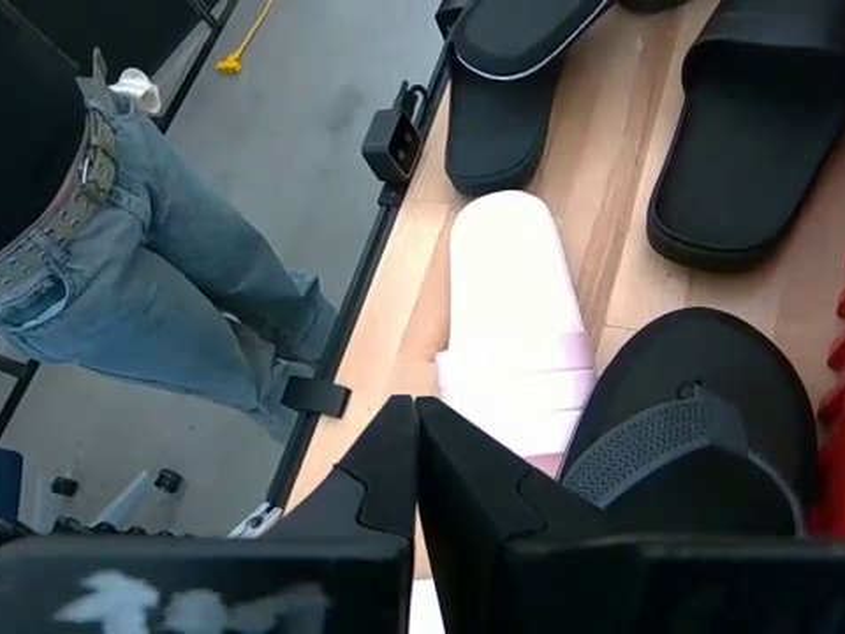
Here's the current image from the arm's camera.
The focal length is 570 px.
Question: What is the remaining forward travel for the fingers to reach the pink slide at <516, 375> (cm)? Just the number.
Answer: 21.4

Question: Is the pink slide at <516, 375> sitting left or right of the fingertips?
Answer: right

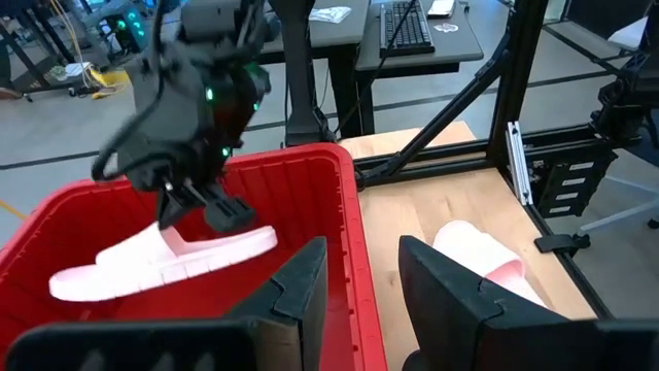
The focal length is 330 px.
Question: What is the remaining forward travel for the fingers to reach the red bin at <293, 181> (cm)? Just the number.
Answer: 36.4

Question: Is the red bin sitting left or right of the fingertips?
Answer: left

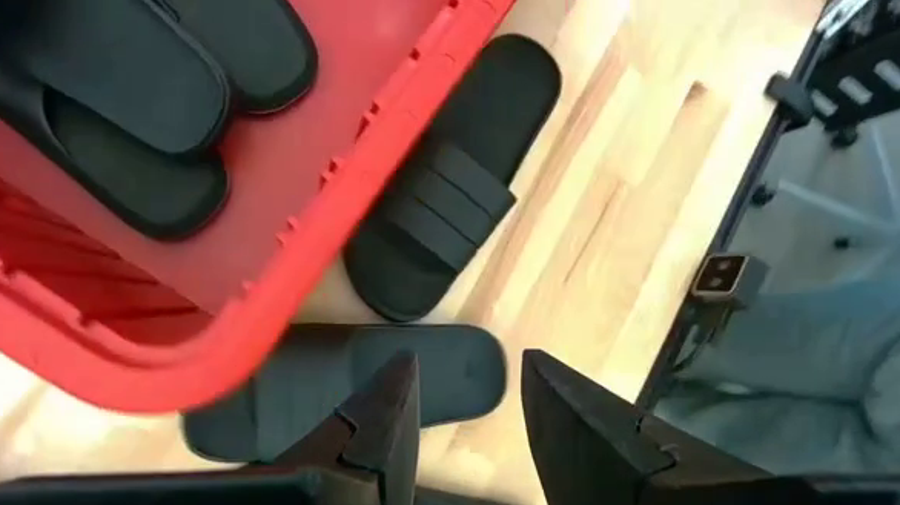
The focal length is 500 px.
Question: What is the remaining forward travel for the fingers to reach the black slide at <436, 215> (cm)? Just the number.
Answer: 26.3

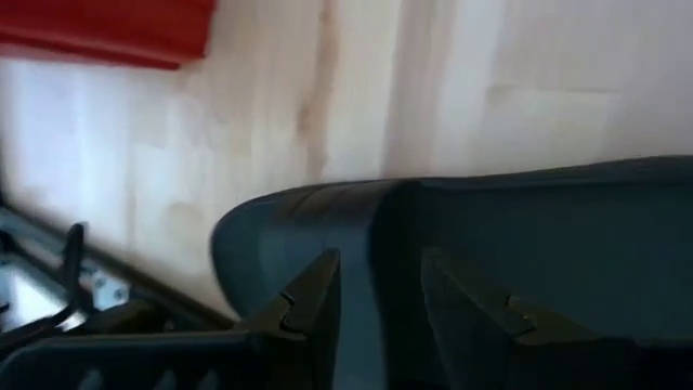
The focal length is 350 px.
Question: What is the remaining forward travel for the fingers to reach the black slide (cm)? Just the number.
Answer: 2.8

